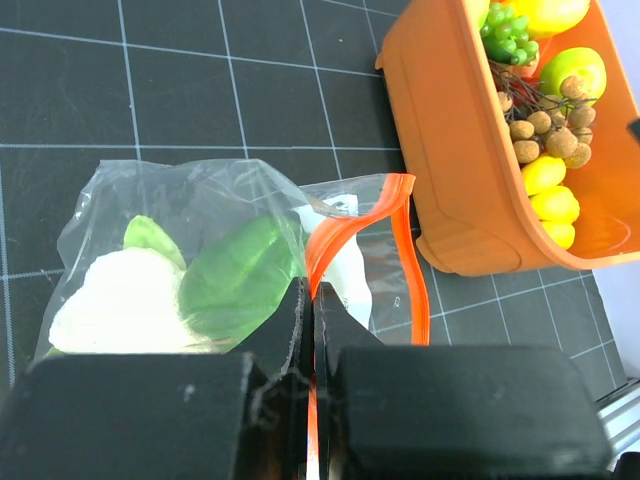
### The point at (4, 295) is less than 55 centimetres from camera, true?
Yes

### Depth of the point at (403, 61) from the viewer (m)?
Somewhere near 0.463 metres.

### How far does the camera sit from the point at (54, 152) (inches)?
12.9 inches, roughly.

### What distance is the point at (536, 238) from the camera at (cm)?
It's about 33.2 centimetres away.

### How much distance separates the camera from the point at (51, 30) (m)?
The camera is 0.350 metres from the point at (51, 30).

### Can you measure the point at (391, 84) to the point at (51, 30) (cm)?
36.0 centimetres or so.

